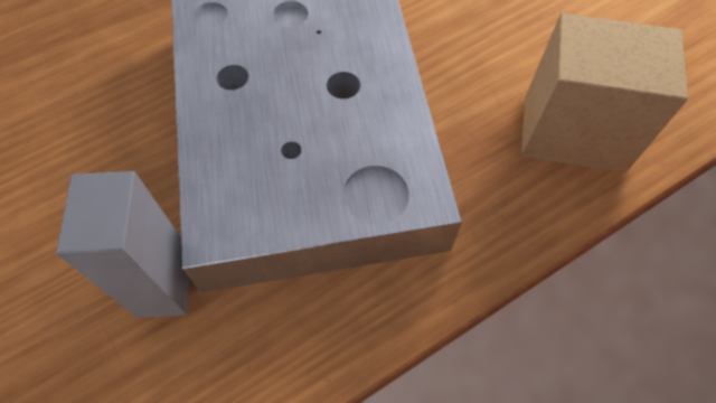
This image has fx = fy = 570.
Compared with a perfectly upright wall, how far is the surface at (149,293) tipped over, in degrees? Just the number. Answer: 0
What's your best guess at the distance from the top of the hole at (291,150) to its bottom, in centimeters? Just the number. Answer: 1.9
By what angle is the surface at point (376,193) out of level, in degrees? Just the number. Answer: 0
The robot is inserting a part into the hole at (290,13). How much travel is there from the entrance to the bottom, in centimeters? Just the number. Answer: 0.6
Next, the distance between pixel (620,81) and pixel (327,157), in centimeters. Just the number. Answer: 18.1
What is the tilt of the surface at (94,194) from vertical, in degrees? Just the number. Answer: 90
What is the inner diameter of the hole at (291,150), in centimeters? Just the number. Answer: 1.3
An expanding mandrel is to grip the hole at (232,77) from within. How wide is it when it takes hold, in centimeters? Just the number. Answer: 2.2
